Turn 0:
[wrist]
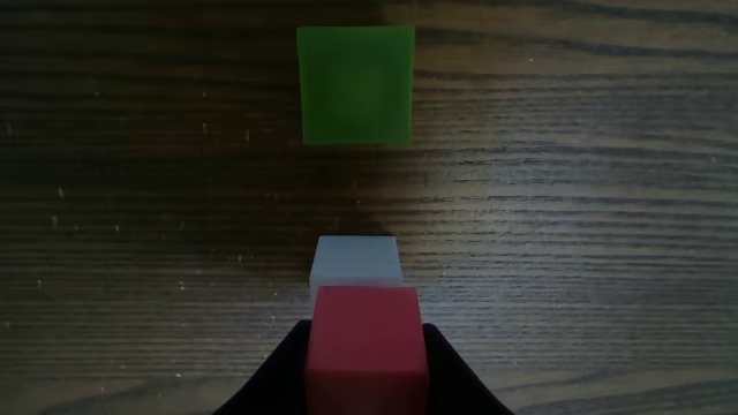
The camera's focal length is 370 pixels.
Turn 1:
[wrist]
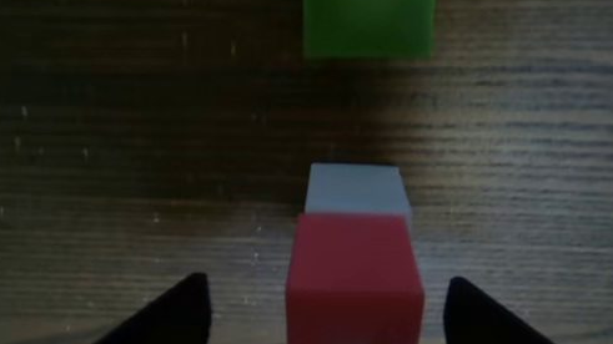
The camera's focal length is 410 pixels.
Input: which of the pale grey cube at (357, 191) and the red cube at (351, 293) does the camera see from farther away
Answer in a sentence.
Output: In terms of distance to the camera, between the pale grey cube at (357, 191) and the red cube at (351, 293) the larger belongs to the pale grey cube.
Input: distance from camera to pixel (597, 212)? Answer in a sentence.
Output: In this image, the depth of pixel (597, 212) is roughly 12.1 cm.
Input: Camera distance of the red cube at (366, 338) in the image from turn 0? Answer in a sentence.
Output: Looking through the camera, the red cube at (366, 338) in the image from turn 0 is about 8.0 cm away.
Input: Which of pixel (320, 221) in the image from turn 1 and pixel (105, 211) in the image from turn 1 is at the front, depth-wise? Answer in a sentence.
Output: Of the two, pixel (320, 221) in the image from turn 1 and pixel (105, 211) in the image from turn 1, the one nearest the camera is pixel (320, 221) in the image from turn 1.
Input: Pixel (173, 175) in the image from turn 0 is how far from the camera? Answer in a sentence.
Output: From the lens, pixel (173, 175) in the image from turn 0 is about 11.8 cm away.
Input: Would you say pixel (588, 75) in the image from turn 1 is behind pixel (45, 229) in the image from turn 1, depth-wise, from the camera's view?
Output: nope
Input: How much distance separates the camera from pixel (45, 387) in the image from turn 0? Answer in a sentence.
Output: The camera is separated from pixel (45, 387) in the image from turn 0 by 14.8 cm.
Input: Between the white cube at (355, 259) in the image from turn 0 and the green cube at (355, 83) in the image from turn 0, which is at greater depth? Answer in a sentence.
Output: When the white cube at (355, 259) in the image from turn 0 and the green cube at (355, 83) in the image from turn 0 are compared by camera distance, the farther is the white cube.
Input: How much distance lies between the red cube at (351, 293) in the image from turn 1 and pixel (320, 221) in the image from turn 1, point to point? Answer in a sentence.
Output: In the real scene, the red cube at (351, 293) in the image from turn 1 and pixel (320, 221) in the image from turn 1 are separated by 2.3 cm, point to point.
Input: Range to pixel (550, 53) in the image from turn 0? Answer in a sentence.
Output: From the lens, pixel (550, 53) in the image from turn 0 is about 10.6 cm away.
